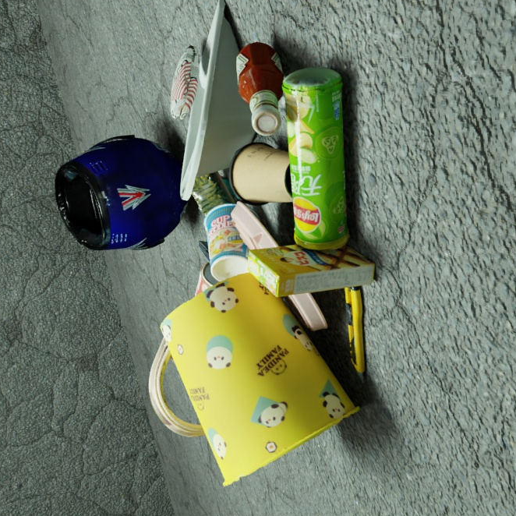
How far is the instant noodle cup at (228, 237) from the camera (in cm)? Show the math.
Edge pixels: (221, 204), (230, 277)
Physical size across the view ≈ 12.3 cm
Apparent size = √((230 - 221)² + (277 - 204)²) = 74 px
Focal length ≈ 720 px
Distance from the camera = focal length · physical size / apparent size = 720 · 12.3 / 74 = 119.7 cm
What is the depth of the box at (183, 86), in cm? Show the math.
Edge pixels: (192, 46), (176, 119)
Physical size across the view ≈ 12.3 cm
Apparent size = √((192 - 176)² + (119 - 46)²) = 75 px
Distance from the camera = focal length · physical size / apparent size = 720 · 12.3 / 75 = 118.1 cm
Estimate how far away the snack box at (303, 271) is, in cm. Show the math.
Edge pixels: (253, 275), (372, 261)
Physical size across the view ≈ 15.2 cm
Apparent size = √((372 - 253)² + (275 - 261)²) = 120 px
Distance from the camera = focal length · physical size / apparent size = 720 · 15.2 / 120 = 91.2 cm
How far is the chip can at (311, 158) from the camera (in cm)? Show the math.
Edge pixels: (311, 67), (319, 249)
Physical size across the view ≈ 22.4 cm
Apparent size = √((319 - 311)² + (249 - 67)²) = 182 px
Distance from the camera = focal length · physical size / apparent size = 720 · 22.4 / 182 = 88.6 cm
